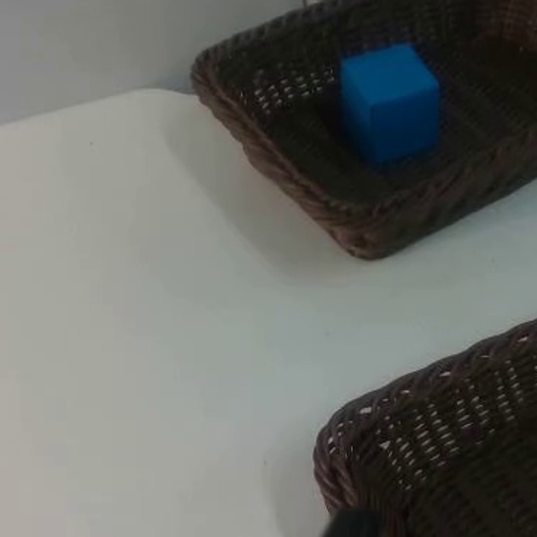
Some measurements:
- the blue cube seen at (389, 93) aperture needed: 0.066 m.
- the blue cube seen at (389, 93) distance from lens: 0.562 m.
